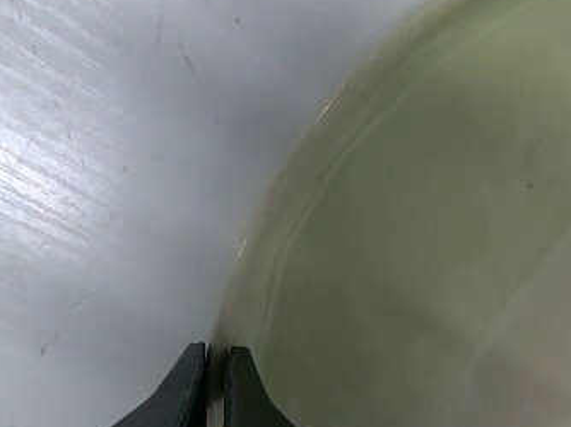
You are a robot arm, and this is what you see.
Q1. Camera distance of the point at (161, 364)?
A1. Its depth is about 0.158m.

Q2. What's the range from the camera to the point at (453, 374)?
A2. Roughly 0.164m.

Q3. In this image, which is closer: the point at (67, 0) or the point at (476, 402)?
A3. The point at (67, 0).

